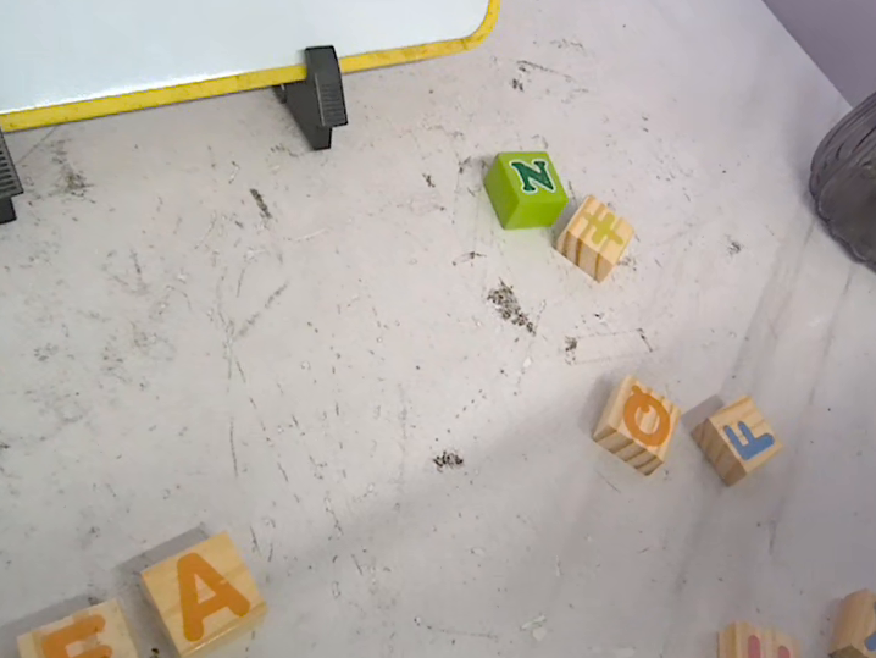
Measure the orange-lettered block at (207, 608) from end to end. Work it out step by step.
Physical span ≈ 3.0 cm
Edges: (180, 553), (225, 642)
Span in the image = √((225 − 180)² + (642 − 553)²) = 100 px
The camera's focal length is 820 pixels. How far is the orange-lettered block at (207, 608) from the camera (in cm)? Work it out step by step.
Distance from the camera = focal length × physical span / span in the image = 820 × 3.0 / 100 = 24.6 cm
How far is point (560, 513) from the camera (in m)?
0.340
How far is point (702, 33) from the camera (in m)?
0.543
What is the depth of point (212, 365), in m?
0.313
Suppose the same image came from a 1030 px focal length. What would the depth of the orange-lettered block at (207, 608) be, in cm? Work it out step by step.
Distance from the camera = focal length × physical span / span in the image = 1030 × 3.0 / 100 = 30.9 cm
